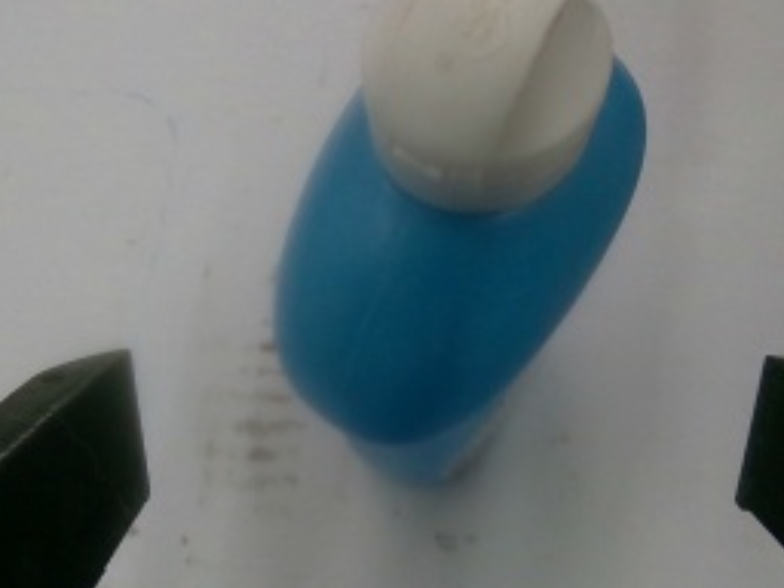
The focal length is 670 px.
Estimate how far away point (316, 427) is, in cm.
27.0
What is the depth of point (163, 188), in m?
0.30
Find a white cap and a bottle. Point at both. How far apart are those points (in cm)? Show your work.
White cap: pixel (488, 59), depth ~ 8.0 cm
Bottle: pixel (470, 188), depth ~ 9.0 cm
Gap in the image plane ~ 1.3 cm
Depth gap = 9.0 - 8.0 = 1.0 cm
Straight-line distance = sqrt(gap in the image plane**2 + depth gap**2) = sqrt(1.3**2 + 1.0**2) = 1.6 cm
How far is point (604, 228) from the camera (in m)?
0.11
